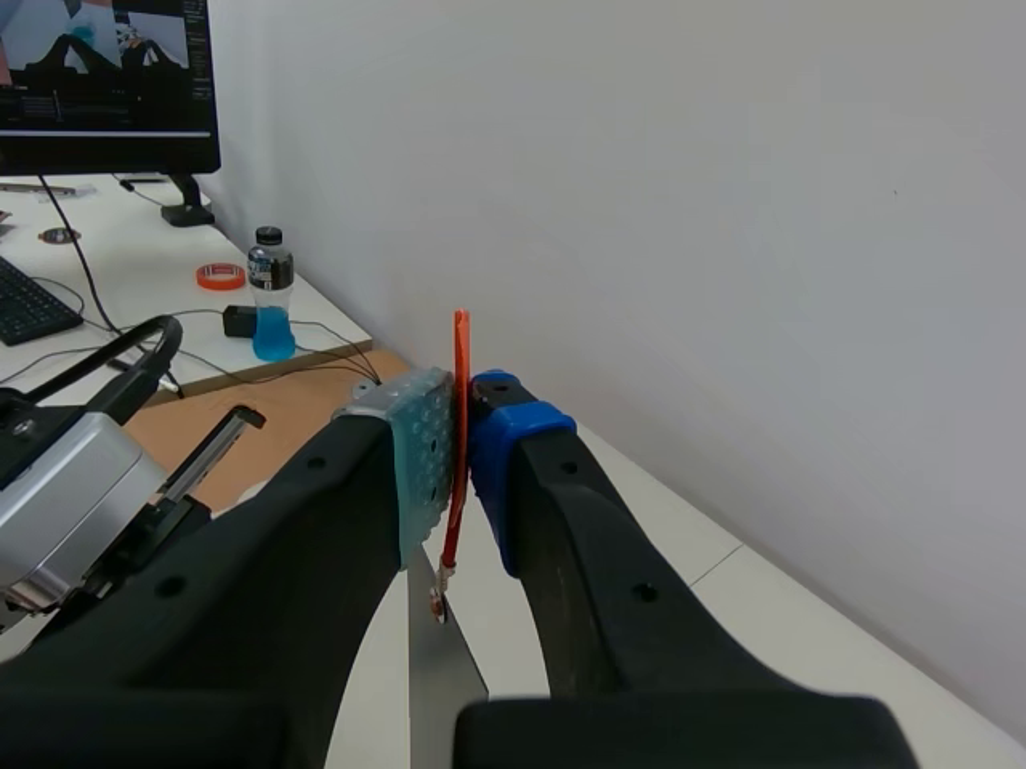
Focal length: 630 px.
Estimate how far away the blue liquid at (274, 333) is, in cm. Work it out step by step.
Physical span ≈ 9.0 cm
Edge pixels: (274, 308), (274, 361)
Span in pixels = 361 − 308 = 53 px
Depth = focal length × physical span ÷ span in pixels = 630 × 9.0 ÷ 53 = 107.0 cm
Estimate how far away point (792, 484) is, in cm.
65.3
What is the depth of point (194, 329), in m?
1.09
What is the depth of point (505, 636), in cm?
45.4
